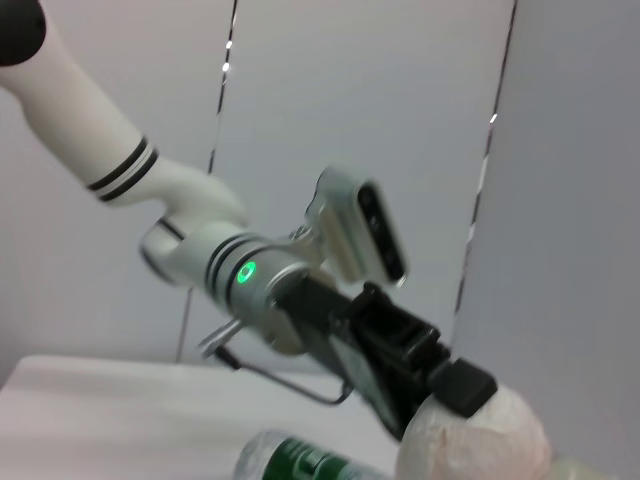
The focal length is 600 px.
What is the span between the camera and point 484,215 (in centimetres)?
91.1

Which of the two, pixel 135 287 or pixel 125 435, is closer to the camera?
pixel 125 435

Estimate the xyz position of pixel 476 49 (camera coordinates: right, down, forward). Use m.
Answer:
(0.222, -0.284, 0.903)

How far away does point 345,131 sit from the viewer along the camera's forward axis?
86.6cm

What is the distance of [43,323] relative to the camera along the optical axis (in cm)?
78.9

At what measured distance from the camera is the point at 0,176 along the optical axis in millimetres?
756

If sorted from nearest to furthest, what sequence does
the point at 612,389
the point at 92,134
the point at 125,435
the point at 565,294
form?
1. the point at 92,134
2. the point at 125,435
3. the point at 612,389
4. the point at 565,294

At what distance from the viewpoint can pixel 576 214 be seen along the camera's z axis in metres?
0.732

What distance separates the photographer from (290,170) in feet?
2.796

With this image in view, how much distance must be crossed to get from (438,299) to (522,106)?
0.307 meters

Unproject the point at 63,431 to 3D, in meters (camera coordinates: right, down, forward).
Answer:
(-0.238, 0.172, 0.554)

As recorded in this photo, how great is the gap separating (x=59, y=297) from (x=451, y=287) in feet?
1.828

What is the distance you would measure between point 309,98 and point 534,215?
1.129 feet

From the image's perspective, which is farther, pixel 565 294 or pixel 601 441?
pixel 565 294

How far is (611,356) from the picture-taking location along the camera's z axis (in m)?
0.651

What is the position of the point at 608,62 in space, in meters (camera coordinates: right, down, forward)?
(0.331, -0.210, 0.719)

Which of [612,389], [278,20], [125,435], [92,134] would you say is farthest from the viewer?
[278,20]

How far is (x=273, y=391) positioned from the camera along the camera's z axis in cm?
77.5

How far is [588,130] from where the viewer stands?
73.4 cm

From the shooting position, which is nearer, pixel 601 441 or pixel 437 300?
pixel 601 441

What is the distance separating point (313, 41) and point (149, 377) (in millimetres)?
495

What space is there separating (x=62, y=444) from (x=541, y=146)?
660 millimetres

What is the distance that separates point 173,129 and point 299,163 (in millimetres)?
176
